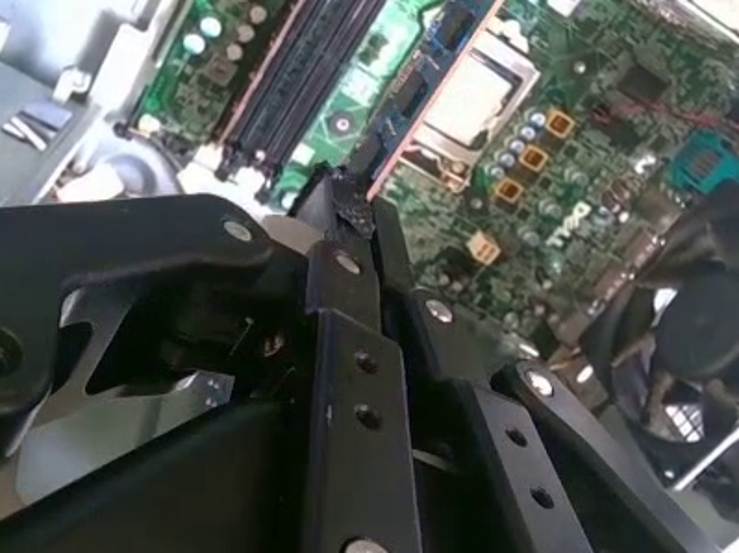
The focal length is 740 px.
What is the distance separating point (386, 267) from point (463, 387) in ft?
0.129

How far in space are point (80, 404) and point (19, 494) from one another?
0.021 m

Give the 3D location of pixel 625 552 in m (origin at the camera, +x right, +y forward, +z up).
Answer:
(0.032, 0.096, -0.035)

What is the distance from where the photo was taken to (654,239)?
1.197 ft

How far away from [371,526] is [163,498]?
20 mm

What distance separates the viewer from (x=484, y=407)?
0.096 meters

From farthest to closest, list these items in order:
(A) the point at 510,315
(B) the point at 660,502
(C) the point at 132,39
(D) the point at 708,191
(A) the point at 510,315 > (D) the point at 708,191 > (C) the point at 132,39 > (B) the point at 660,502

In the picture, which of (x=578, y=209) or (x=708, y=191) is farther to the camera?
(x=578, y=209)

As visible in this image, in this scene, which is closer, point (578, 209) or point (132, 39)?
point (132, 39)

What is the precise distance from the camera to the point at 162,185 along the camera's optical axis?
33.9 cm

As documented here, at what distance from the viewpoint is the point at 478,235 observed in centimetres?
35.4

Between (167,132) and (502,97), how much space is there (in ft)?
0.484

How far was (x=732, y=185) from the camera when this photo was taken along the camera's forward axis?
11.59 inches

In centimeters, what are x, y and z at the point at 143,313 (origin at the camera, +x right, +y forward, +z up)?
(-3.1, 10.0, -0.5)

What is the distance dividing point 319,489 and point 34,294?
0.037m

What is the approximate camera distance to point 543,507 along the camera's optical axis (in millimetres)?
82

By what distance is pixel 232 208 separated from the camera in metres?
0.117

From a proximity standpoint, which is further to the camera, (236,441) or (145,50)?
(145,50)

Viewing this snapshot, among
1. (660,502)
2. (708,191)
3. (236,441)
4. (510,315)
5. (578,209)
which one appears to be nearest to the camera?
(236,441)

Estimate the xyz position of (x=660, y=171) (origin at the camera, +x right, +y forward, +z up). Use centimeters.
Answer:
(13.6, 35.1, 5.0)

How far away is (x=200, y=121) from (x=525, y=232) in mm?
161

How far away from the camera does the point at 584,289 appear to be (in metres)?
0.380

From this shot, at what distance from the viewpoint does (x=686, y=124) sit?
341 millimetres
